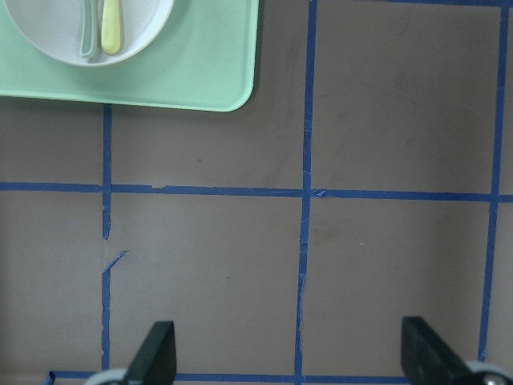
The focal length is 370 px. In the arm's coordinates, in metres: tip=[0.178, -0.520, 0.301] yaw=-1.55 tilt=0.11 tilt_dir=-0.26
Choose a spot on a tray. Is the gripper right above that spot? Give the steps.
Tray: at (196, 66)
Spot straight below the gripper: (263, 240)
Error right in the image ~ -0.076 m
Error up in the image ~ 0.213 m
Image right, in the arm's axes = (cos(yaw), sin(yaw)) = (cos(-1.55), sin(-1.55)) = (0.021, -1.000)
Image up, in the arm's axes = (-sin(yaw), cos(yaw)) = (1.000, 0.021)
Move = error right * image right + error up * image up = -0.076 * (0.021, -1.000) + 0.213 * (1.000, 0.021) = (0.211, 0.080) m
Goal = tip + move = (0.178, -0.520) + (0.211, 0.080) = (0.389, -0.440) m
Length of the move = sqrt(0.211**2 + 0.080**2) = 0.226 m
Lined up (within 0.02 m)? 0.226 >= 0.02, so no
